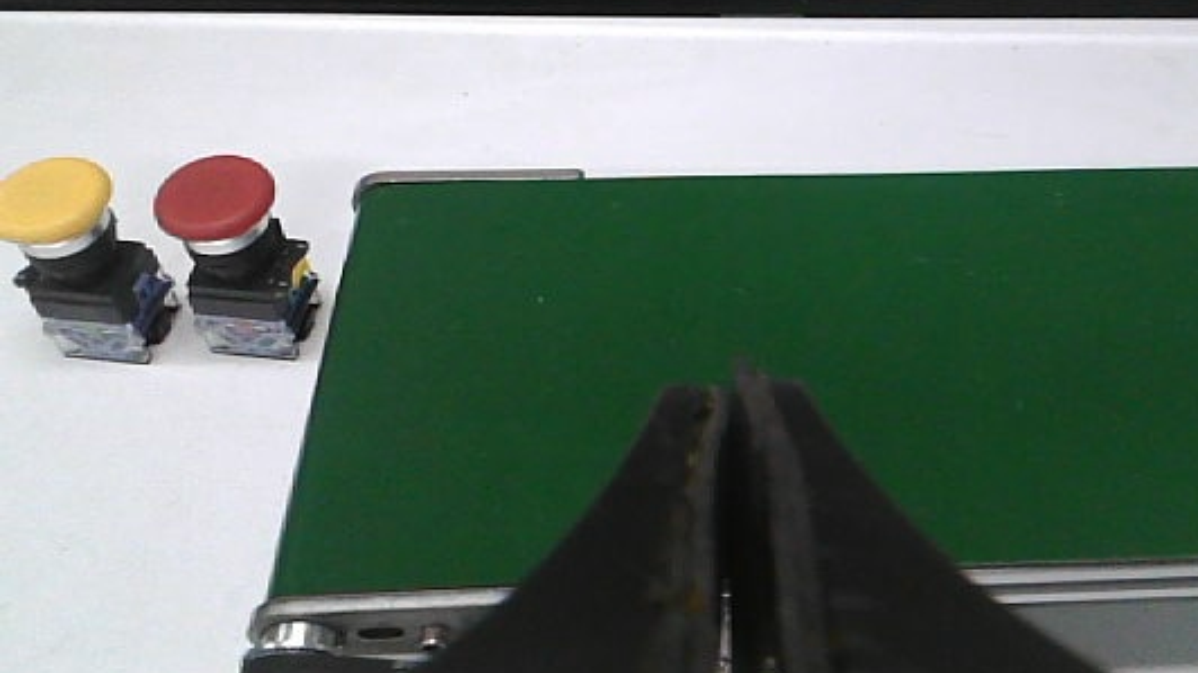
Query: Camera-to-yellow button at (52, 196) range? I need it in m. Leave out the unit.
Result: 0.372
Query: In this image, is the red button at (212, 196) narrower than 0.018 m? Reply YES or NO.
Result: NO.
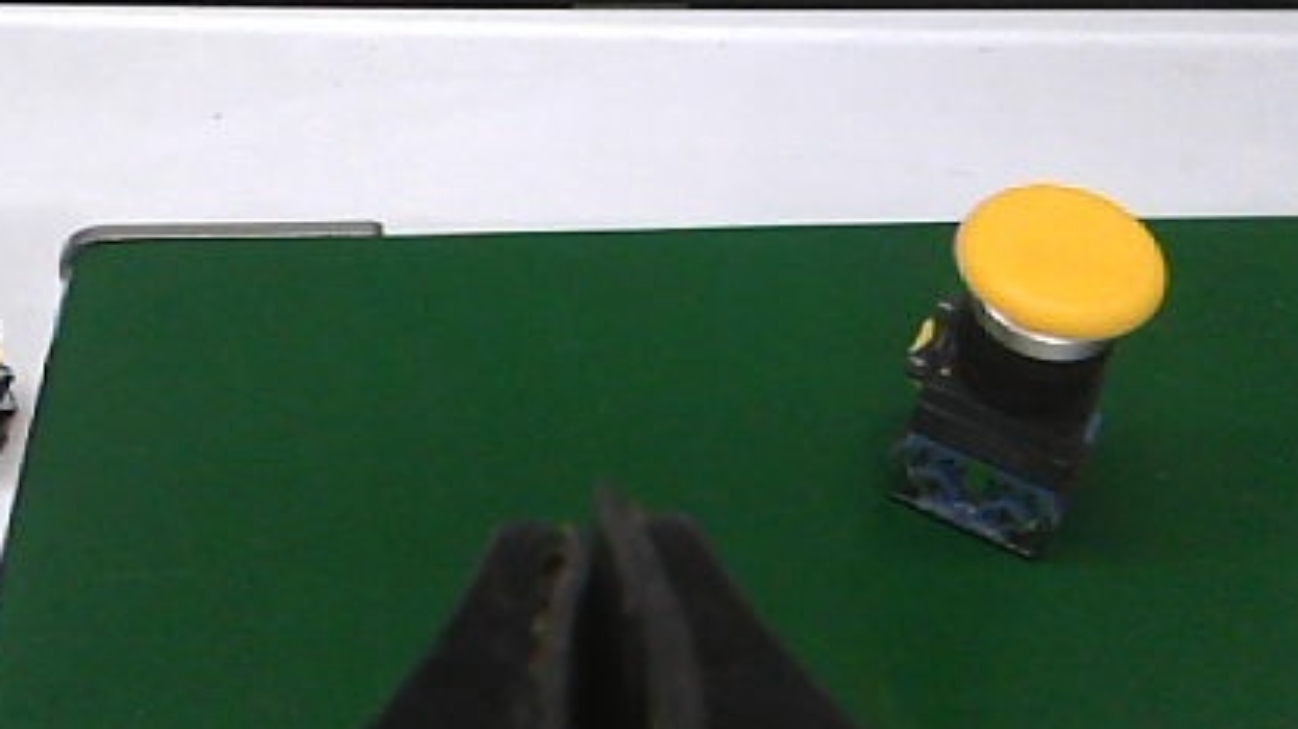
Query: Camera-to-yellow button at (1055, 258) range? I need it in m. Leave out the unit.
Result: 0.297
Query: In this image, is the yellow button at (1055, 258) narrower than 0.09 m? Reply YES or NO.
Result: YES.
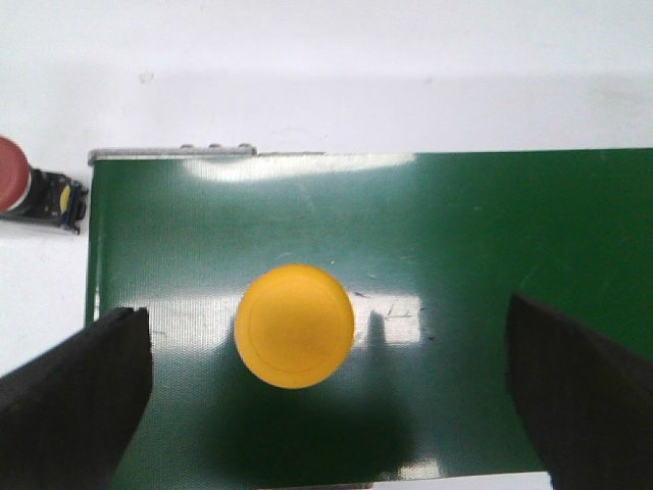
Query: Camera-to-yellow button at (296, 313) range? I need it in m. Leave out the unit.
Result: 0.154
